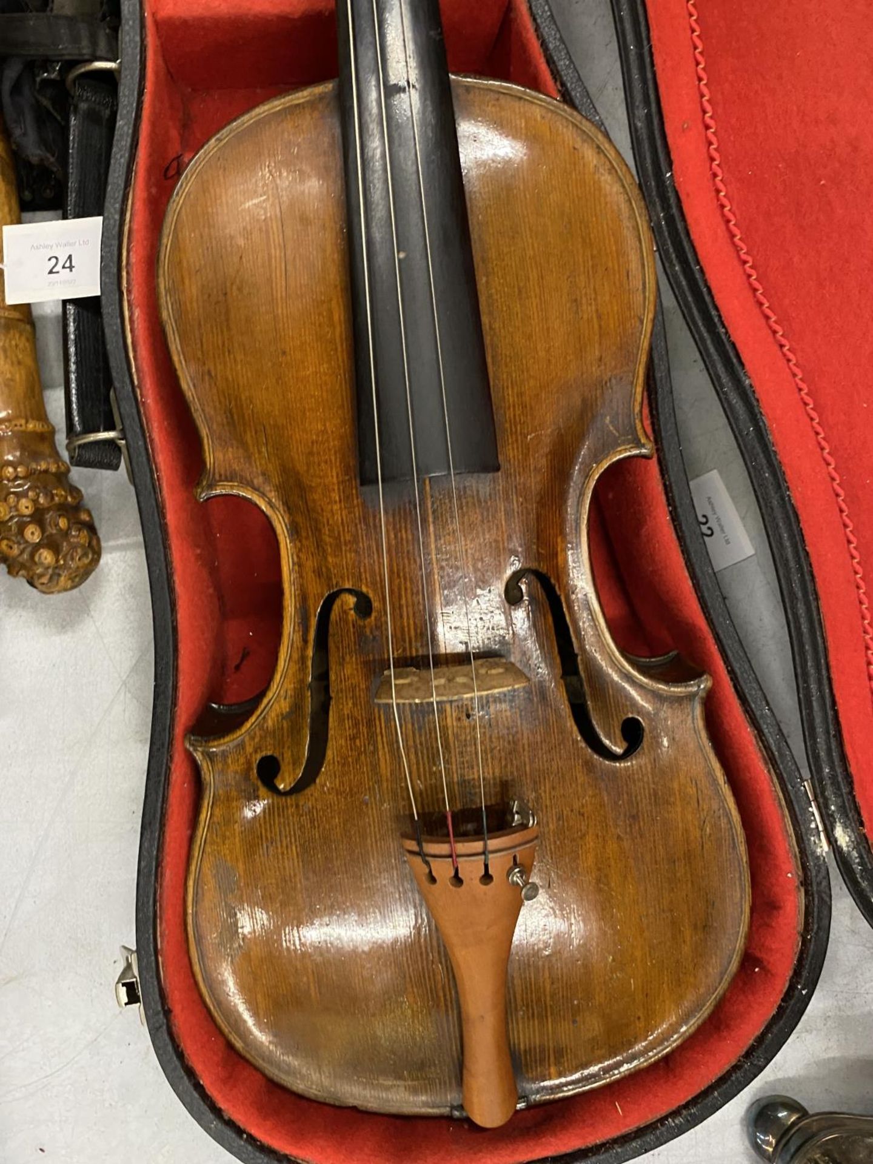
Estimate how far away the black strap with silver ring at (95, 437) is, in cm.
32.2
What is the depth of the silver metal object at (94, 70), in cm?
32.0
